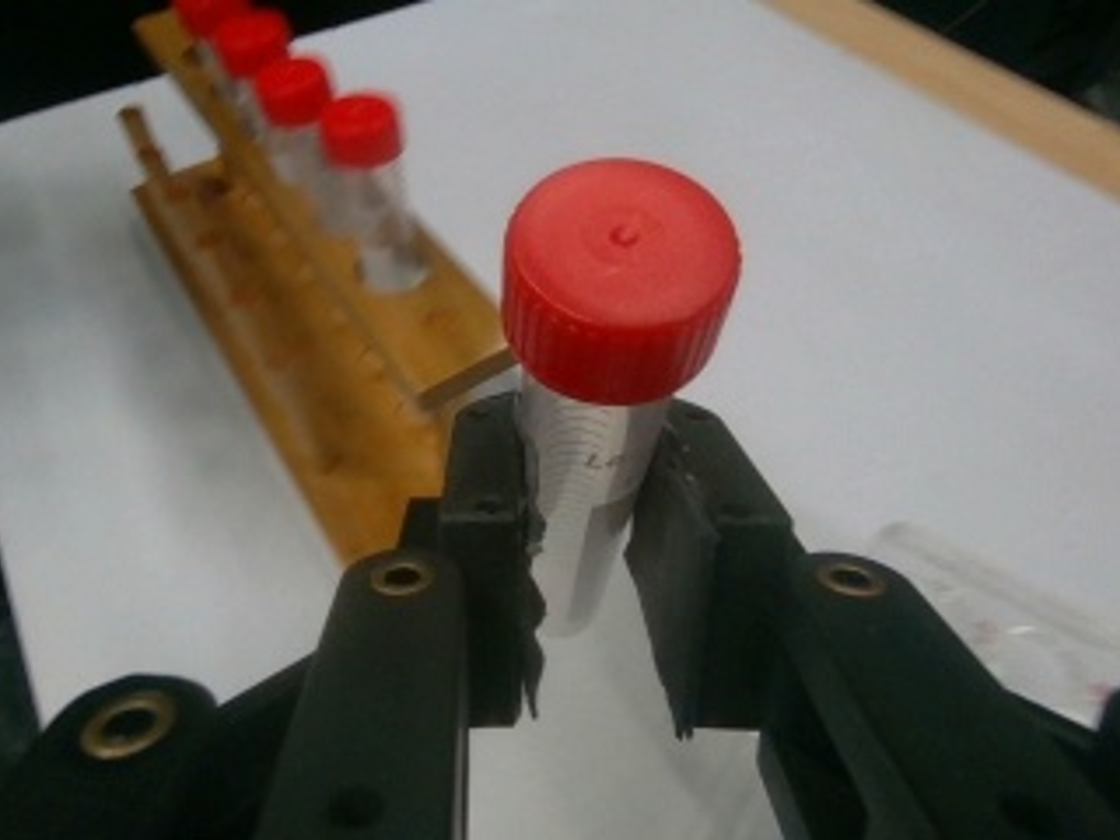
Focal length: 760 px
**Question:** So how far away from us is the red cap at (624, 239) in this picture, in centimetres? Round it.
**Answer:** It's 5 cm away.

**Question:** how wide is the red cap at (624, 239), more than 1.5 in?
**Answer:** no

